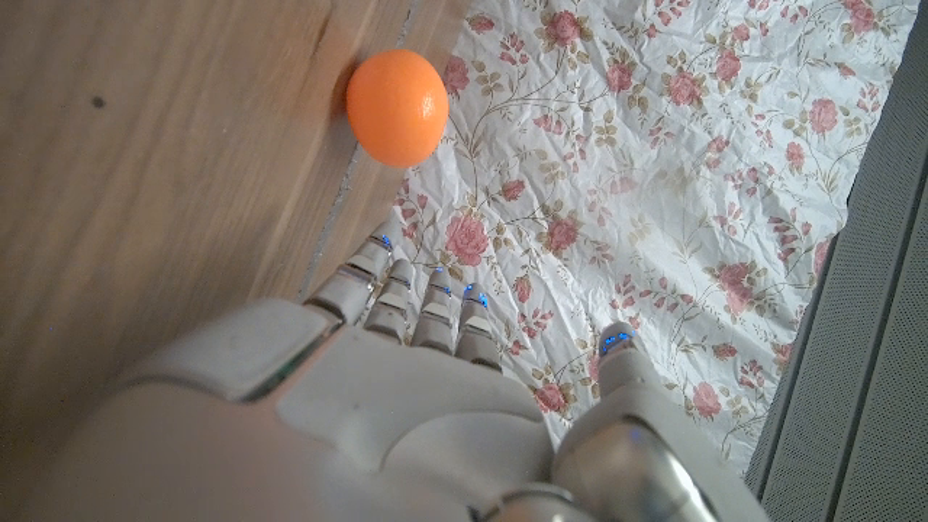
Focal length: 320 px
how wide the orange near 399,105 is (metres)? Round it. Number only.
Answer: 0.07
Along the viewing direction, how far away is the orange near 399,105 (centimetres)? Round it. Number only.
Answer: 22
